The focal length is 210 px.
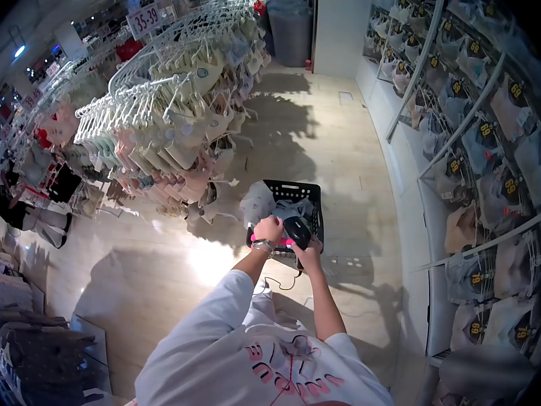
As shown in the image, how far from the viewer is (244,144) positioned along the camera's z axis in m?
1.896

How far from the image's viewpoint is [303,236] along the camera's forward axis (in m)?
0.595

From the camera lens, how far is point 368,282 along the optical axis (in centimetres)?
133.9

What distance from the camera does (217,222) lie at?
1.594 meters

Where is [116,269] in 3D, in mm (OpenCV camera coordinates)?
(-1403, 603, 1447)

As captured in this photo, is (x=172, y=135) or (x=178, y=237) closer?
(x=172, y=135)

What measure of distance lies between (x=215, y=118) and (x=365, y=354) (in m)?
1.908

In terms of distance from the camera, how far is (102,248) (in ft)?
4.887

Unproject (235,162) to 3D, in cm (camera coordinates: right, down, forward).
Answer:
(-31.5, -36.1, 182.9)

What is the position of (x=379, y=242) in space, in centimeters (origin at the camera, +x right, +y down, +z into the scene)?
(85.4, 30.0, 145.4)

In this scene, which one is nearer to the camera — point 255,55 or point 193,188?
point 193,188

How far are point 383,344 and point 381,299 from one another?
0.383 meters

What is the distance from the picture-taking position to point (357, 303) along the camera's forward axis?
1341 millimetres

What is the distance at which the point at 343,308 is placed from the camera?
1.366 metres

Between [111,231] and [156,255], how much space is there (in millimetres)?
601

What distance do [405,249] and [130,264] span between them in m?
2.294

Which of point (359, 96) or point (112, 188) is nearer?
point (112, 188)

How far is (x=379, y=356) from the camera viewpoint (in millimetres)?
1105

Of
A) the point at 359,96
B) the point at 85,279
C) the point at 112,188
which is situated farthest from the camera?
the point at 359,96

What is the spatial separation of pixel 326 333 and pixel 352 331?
1.165 m

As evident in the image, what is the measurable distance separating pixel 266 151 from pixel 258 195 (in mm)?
841

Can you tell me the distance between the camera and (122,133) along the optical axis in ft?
1.941

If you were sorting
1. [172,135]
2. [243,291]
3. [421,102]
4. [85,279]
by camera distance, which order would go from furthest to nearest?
[85,279] → [421,102] → [172,135] → [243,291]
